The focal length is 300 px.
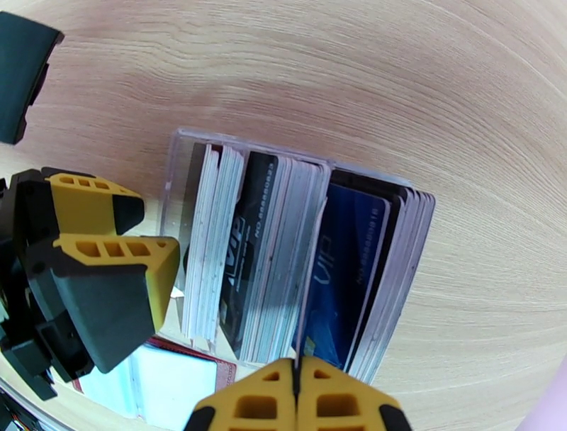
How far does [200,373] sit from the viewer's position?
18.7 centimetres

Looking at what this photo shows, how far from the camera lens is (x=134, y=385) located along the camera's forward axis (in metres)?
0.185

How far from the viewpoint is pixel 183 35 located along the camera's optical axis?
146 mm

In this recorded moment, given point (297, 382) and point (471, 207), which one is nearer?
point (297, 382)

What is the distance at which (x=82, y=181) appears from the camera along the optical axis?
0.442 ft

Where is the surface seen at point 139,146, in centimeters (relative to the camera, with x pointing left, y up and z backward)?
(9.3, 4.6, -15.9)

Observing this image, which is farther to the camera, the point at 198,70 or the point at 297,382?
the point at 198,70

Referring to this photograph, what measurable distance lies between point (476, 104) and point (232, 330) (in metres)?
0.206

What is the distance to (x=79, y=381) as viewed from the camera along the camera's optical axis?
18.4 centimetres

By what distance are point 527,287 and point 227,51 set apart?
30.6cm

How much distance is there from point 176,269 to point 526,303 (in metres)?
0.292

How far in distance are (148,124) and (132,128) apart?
12 mm

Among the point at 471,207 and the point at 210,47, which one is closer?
the point at 210,47

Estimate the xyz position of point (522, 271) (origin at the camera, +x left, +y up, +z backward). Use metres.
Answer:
(-0.202, -0.043, -0.198)

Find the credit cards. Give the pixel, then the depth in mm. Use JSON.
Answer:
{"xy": [251, 249], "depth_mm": 110}

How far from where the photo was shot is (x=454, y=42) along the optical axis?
0.155 metres

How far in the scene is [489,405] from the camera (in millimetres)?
238

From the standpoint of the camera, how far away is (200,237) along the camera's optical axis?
0.377 feet

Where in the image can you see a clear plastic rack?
(177, 153)
